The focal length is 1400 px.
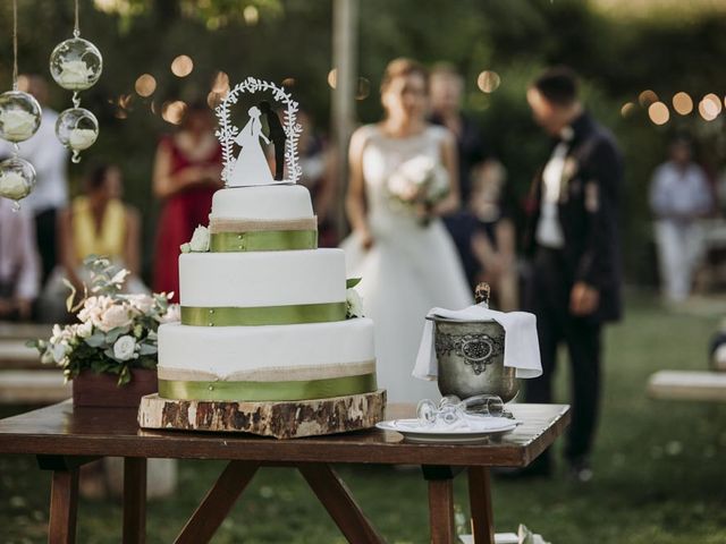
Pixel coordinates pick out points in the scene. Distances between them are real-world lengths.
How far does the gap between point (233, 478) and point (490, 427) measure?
910 millimetres

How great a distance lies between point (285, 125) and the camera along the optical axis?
403cm

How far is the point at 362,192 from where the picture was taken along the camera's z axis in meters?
8.77

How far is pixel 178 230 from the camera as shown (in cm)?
1055

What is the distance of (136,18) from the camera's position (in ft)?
64.0

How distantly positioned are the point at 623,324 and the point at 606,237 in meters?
9.89

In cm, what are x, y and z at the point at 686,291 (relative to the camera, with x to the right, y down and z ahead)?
(500, 31, 2167)

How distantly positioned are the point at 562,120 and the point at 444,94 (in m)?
3.00

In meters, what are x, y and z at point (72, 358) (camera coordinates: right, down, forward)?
(-0.92, 0.28, 4.46)

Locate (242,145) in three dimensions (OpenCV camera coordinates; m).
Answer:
(-0.34, -0.36, 3.95)

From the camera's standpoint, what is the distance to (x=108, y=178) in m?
11.5

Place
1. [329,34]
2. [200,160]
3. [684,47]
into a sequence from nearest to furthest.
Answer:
[200,160] < [329,34] < [684,47]

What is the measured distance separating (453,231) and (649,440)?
2.50 meters

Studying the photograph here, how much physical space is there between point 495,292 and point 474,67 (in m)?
10.1

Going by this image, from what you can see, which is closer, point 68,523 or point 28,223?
point 68,523

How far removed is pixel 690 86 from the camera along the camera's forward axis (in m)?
26.4

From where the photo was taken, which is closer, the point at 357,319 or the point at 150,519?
the point at 357,319

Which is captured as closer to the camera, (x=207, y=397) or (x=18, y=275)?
(x=207, y=397)

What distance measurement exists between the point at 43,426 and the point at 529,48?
2506 cm

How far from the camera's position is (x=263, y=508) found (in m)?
7.18

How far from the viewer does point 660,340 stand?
15273mm

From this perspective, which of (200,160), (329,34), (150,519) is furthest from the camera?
(329,34)

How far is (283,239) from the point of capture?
3781 mm
